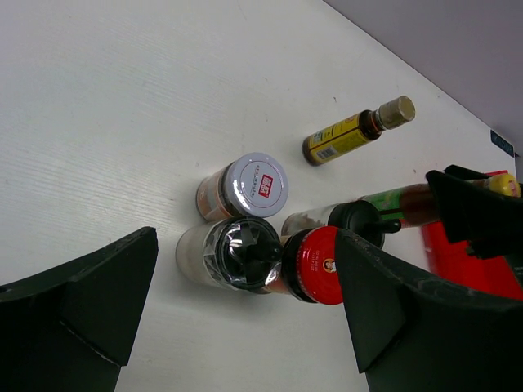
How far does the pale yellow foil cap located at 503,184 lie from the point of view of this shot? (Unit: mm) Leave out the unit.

315

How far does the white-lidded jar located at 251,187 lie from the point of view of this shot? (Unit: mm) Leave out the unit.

287

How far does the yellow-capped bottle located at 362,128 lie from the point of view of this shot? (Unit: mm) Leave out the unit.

364

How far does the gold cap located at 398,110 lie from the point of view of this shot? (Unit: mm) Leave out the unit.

327

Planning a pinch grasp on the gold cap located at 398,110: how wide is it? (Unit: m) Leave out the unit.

0.035

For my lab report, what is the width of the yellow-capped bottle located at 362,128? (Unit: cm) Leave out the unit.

3.6

